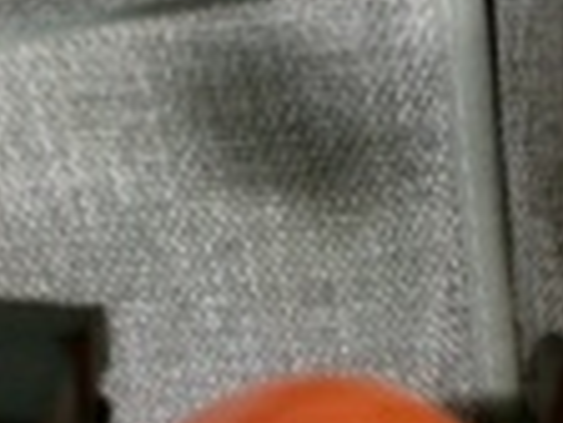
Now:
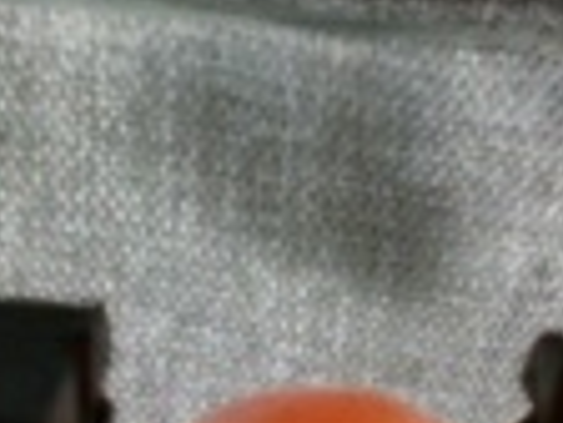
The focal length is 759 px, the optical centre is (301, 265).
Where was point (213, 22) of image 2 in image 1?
[51, 39]
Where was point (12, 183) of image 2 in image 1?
out of view
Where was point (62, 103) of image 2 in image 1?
out of view
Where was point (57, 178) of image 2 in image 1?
out of view
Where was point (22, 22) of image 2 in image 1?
out of view
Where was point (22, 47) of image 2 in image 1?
out of view
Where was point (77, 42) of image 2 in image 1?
out of view
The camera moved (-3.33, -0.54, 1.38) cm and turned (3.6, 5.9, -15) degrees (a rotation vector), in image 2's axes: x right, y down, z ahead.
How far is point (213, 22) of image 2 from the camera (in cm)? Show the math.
In image 1: (51, 39)
Lens distortion: small
Without the rotation = (51, 39) rotated by (-3.6, -5.9, 15) degrees = (31, 15)
Parallax in x = 31 - 213 = -182 px
Pixels from centre = 31 - 301 = -270 px
Depth = (focal length * move right - pixels from centre * move ahead) / parallax = (759 * (-3.33) - (-270) * 1.38) / (-182) = (-2527.47 - (-372.6)) / (-182) = -2154.87 / (-182) = 11.8 cm
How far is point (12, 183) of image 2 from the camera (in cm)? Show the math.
In image 1: out of view, so can't triangulate
Depth ~ 12.4 cm
